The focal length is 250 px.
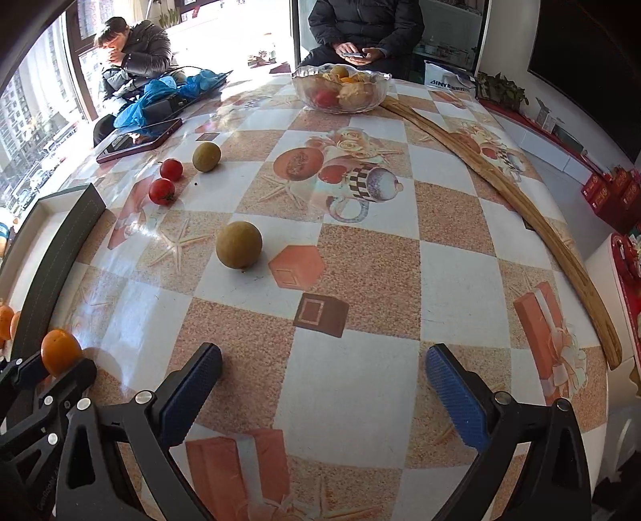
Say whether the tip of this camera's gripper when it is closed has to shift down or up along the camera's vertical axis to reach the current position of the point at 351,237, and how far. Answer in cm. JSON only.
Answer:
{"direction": "up", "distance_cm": 5.9}

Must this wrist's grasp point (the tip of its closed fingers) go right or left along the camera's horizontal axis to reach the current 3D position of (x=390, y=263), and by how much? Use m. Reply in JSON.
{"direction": "right", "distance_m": 0.038}

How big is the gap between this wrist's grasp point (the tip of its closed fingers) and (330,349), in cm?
1.4

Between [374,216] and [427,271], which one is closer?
[427,271]

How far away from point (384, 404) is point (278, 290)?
0.080 metres

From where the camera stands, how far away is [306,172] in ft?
0.609

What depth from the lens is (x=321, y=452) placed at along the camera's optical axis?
0.089 meters

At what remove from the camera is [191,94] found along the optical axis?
11.86 inches

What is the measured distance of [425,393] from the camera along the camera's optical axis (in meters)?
0.102

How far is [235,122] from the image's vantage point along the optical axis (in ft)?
0.818

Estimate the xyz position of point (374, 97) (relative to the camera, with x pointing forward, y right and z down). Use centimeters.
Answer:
(22.6, 5.9, -20.0)

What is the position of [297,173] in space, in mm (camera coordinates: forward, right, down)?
(185, -21, -79)

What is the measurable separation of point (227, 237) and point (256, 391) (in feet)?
0.261

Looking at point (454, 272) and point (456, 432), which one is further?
point (454, 272)

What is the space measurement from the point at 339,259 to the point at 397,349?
0.060 m

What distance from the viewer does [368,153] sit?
203 millimetres

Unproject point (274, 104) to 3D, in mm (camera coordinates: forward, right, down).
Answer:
(277, -67, -232)

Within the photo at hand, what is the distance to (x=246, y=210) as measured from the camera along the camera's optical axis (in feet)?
0.536

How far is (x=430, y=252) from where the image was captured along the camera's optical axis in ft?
0.476

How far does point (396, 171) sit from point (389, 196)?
0.119ft

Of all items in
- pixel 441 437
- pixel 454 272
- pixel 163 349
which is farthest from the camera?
pixel 454 272

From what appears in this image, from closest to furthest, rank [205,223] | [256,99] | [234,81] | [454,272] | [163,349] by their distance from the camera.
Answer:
[163,349], [454,272], [205,223], [256,99], [234,81]

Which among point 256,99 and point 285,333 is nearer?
point 285,333

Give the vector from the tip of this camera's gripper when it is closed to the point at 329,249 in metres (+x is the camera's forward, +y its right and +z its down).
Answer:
(0.016, 0.002, -0.050)

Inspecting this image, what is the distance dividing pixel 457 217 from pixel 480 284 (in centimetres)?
5.7

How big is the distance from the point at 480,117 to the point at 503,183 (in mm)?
217

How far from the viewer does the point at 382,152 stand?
204 millimetres
